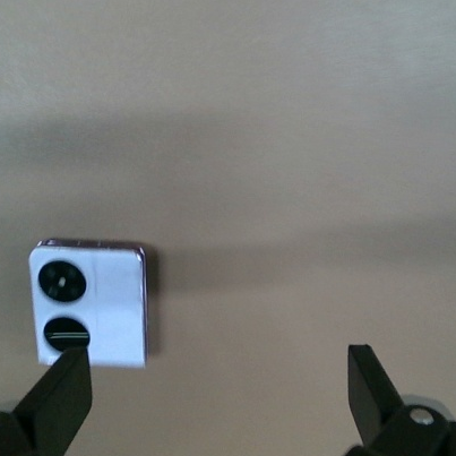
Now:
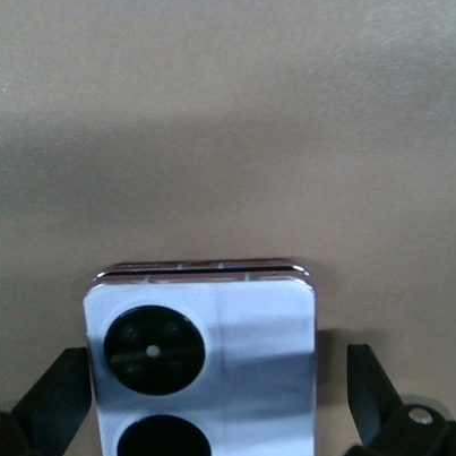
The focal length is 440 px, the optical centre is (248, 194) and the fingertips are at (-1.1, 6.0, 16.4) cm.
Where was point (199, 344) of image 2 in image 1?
[84, 279]
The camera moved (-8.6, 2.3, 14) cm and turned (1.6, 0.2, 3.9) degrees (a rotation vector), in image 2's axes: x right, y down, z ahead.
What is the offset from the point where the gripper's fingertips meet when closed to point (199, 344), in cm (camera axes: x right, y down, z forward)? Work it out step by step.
Same point in image 1: (84, 279)
Lens distortion: small
Without the rotation = (84, 279) rotated by (-1.6, -0.2, -3.9) degrees = (88, 303)
Shift in x = 88 − 199 = -111 px
Pixels from centre = 88 − 248 = -160 px
Depth = (focal length × move right − pixels from centre × move ahead) ÷ shift = (440 × (-8.6) − (-160) × 14) ÷ (-111) = (-3784 − (-2240)) ÷ (-111) = -1544 ÷ (-111) = 13.9 cm
Right of the camera = (x − centre x) × depth ÷ focal length = (199 − 248) × 13.9 ÷ 440 = -1.5 cm
Down from the camera = (y − centre y) × depth ÷ focal length = (344 − 194) × 13.9 ÷ 440 = 4.7 cm
Offset = (right, down, depth) − fingertips = (-1.5, 4.7, 13.9) − (-1.1, 6.0, 16.4) = (-0.4, -1.3, -2.5) cm
Would closing now pinch that exact spot? maybe
